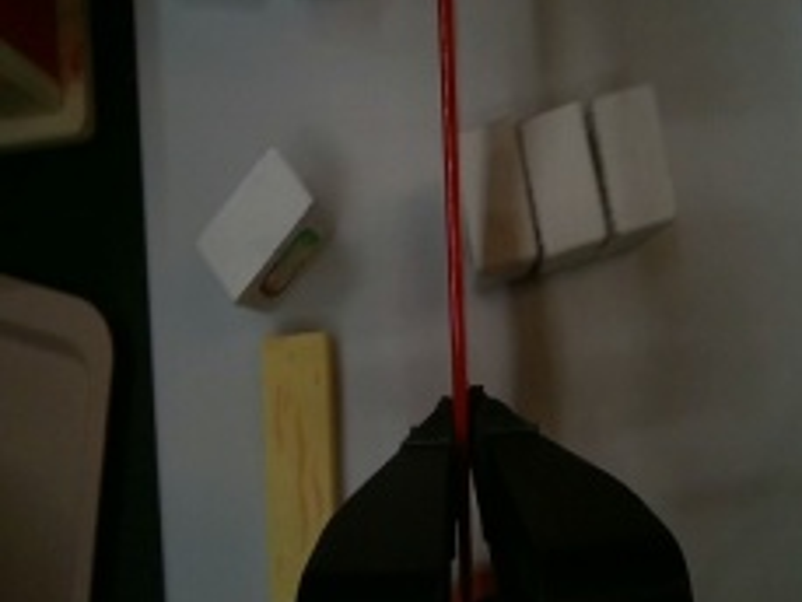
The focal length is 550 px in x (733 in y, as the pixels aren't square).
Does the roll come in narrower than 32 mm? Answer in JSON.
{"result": true}
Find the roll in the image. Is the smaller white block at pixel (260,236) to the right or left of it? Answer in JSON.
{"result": "left"}
